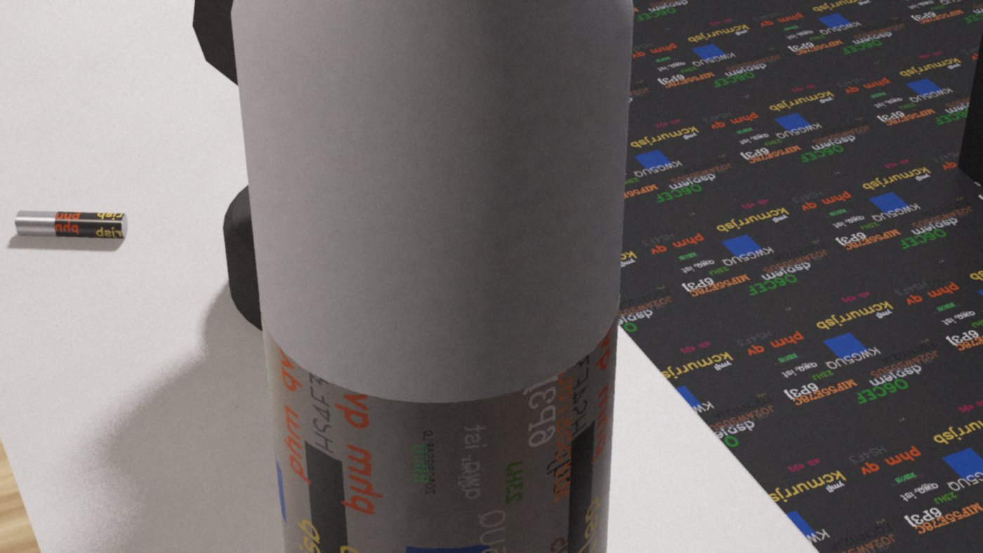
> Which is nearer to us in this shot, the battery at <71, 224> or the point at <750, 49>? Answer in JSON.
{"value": "battery at <71, 224>"}
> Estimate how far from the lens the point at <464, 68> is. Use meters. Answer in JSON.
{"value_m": 0.347}
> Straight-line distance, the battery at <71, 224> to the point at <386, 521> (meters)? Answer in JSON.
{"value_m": 0.337}
